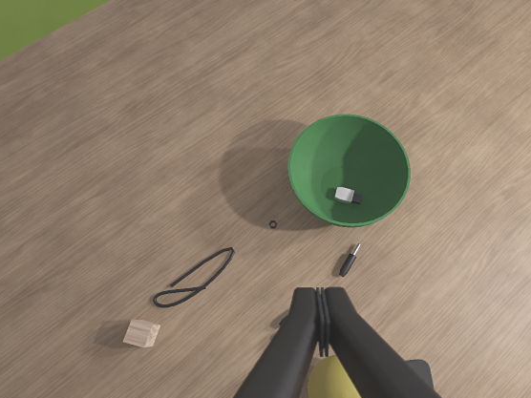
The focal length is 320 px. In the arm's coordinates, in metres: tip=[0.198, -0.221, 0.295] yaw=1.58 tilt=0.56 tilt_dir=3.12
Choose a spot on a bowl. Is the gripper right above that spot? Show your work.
Bowl: at (350, 166)
Spot straight below the gripper: (299, 314)
Error right in the image ≈ 0.071 m
Error up in the image ≈ 0.200 m
Image right, in the arm's axes = (cos(yaw), sin(yaw)) = (cos(1.58), sin(1.58)) = (-0.009, 1.000)
Image up, in the arm's axes = (-sin(yaw), cos(yaw)) = (-1.000, -0.009)
Move = error right × image right + error up × image up = 0.071 × (-0.009, 1.000) + 0.200 × (-1.000, -0.009) = (-0.201, 0.069) m
New position = tip + move = (0.198, -0.221) + (-0.201, 0.069) = (-0.003, -0.152) m
Distance to move = √((-0.201)² + 0.069²) = 0.213 m
Lined up (within 0.02 m)? 0.213 ≥ 0.02, so no
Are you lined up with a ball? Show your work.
Ball: at (334, 393)
Spot straight below the gripper: (299, 314)
Error right in the image ≈ 0.033 m
Error up in the image ≈ -0.075 m
Image right, in the arm's axes = (cos(yaw), sin(yaw)) = (cos(1.58), sin(1.58)) = (-0.009, 1.000)
Image up, in the arm's axes = (-sin(yaw), cos(yaw)) = (-1.000, -0.009)
Move = error right × image right + error up × image up = 0.033 × (-0.009, 1.000) + (-0.075) × (-1.000, -0.009) = (0.075, 0.034) m
New position = tip + move = (0.198, -0.221) + (0.075, 0.034) = (0.273, -0.187) m
Distance to move = √(0.075² + 0.034²) = 0.082 m
Lined up (within 0.02 m)? 0.082 ≥ 0.02, so no
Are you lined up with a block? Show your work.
Block: at (141, 333)
Spot straight below the gripper: (299, 314)
Error right in the image ≈ -0.175 m
Error up in the image ≈ -0.021 m
Image right, in the arm's axes = (cos(yaw), sin(yaw)) = (cos(1.58), sin(1.58)) = (-0.009, 1.000)
Image up, in the arm's axes = (-sin(yaw), cos(yaw)) = (-1.000, -0.009)
Move = error right × image right + error up × image up = -0.175 × (-0.009, 1.000) + (-0.021) × (-1.000, -0.009) = (0.023, -0.175) m
New position = tip + move = (0.198, -0.221) + (0.023, -0.175) = (0.221, -0.396) m
Distance to move = √(0.023² + (-0.175)²) = 0.177 m
Lined up (within 0.02 m)? 0.177 ≥ 0.02, so no
